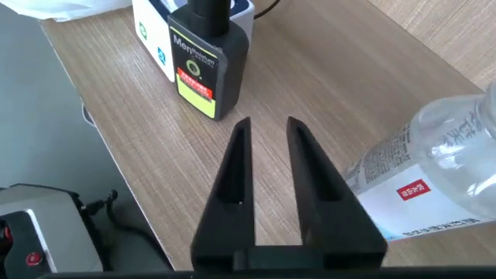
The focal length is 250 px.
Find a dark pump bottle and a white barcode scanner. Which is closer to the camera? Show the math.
Dark pump bottle: pixel (209, 41), depth ≈ 19.8 cm
White barcode scanner: pixel (156, 24), depth ≈ 26.1 cm
Depths: 19.8 < 26.1
Answer: dark pump bottle
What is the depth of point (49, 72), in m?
1.033
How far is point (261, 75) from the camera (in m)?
0.321
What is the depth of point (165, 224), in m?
0.222
